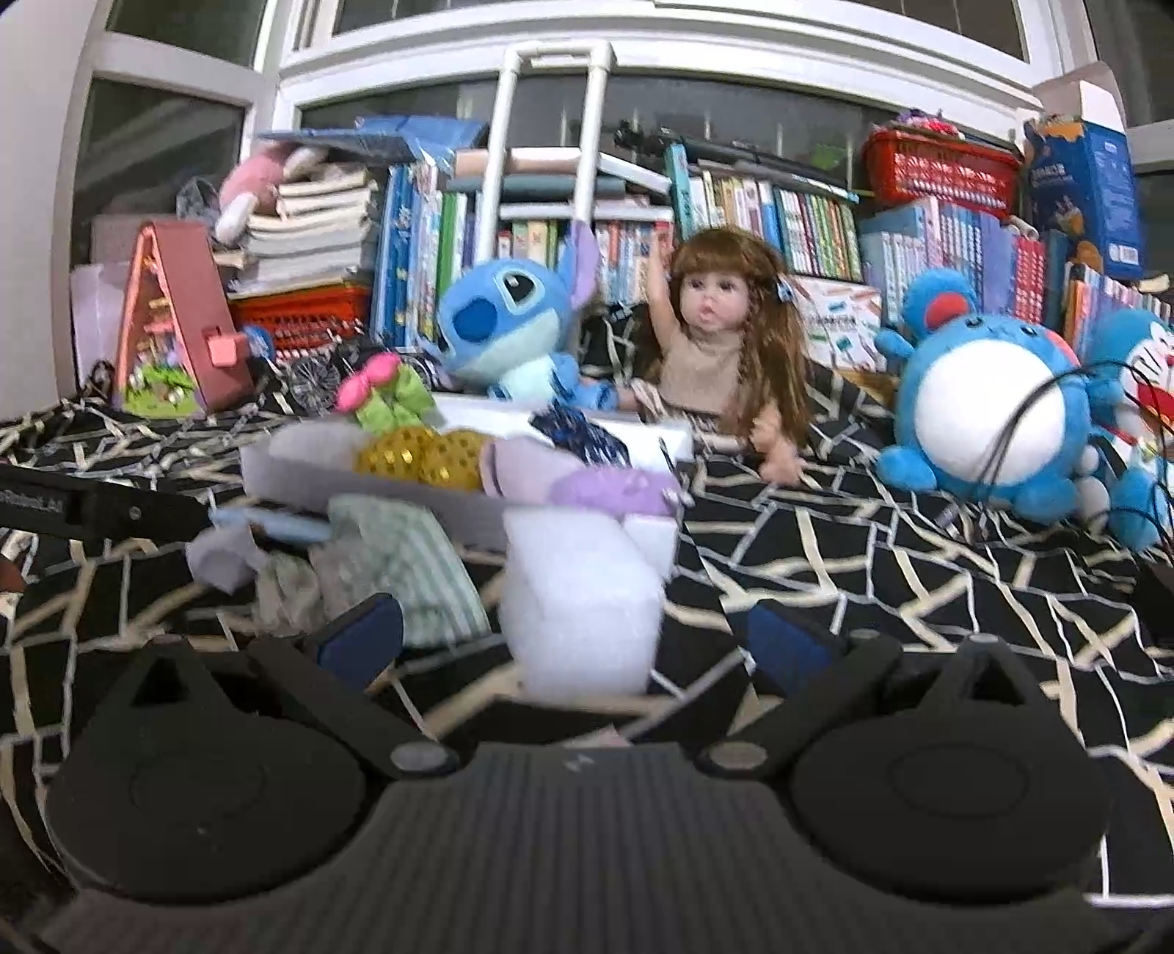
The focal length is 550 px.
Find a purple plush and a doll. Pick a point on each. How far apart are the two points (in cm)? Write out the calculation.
Purple plush: pixel (621, 492), depth ≈ 27.7 cm
Doll: pixel (727, 326), depth ≈ 47.3 cm
Offset across the image ≈ 18.0 cm
Depth offset = 47.3 - 27.7 = 19.6 cm
Total distance = sqrt(offset across the image^2 + depth offset^2) = sqrt(18.0^2 + 19.6^2) = 26.6 cm
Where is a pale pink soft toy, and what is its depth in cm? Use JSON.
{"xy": [250, 187], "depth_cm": 57.7}
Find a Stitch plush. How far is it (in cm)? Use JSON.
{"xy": [507, 316], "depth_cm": 49.2}
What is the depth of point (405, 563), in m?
0.193
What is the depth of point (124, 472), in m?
0.352
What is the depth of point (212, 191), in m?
0.678
